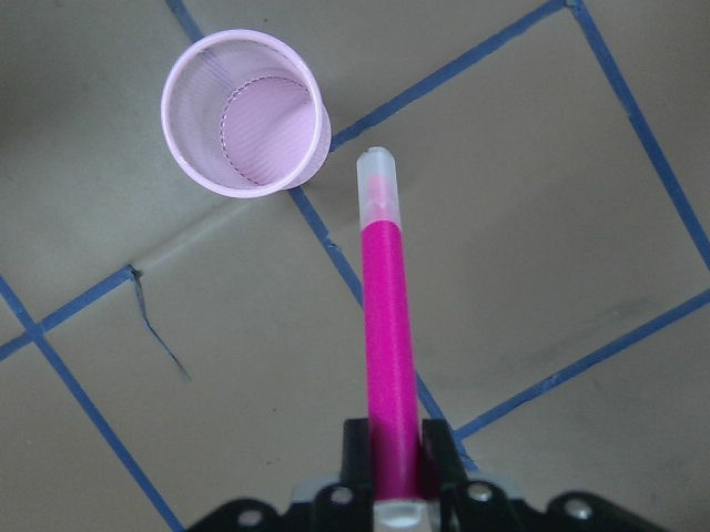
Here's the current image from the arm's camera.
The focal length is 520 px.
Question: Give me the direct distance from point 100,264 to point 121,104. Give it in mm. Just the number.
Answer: 122

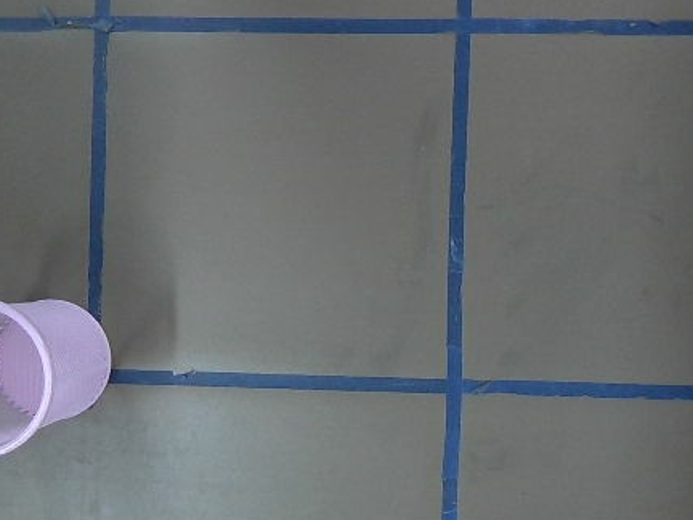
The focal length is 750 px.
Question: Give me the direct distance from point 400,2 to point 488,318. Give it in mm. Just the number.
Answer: 217

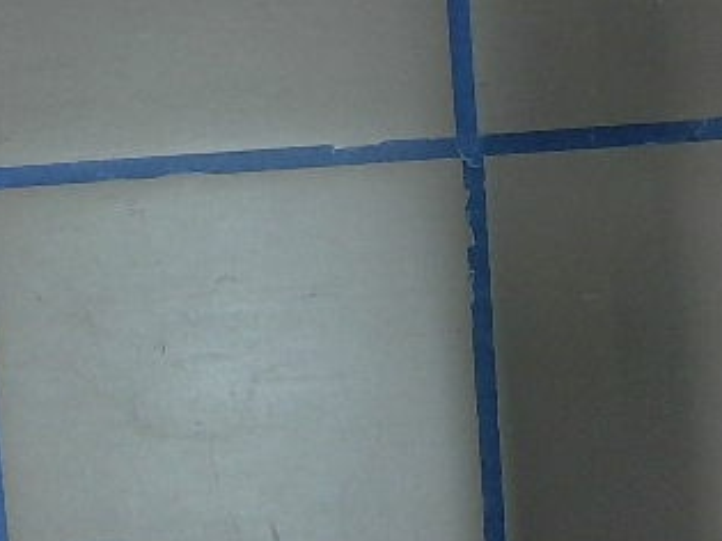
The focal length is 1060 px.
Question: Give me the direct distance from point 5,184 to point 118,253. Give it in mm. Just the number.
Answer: 62

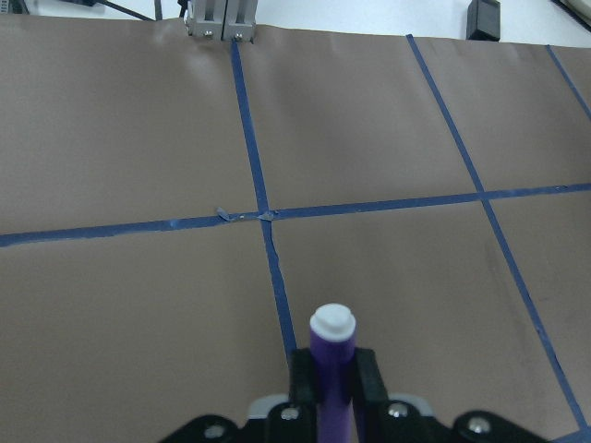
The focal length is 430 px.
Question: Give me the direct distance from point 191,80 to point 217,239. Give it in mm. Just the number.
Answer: 173

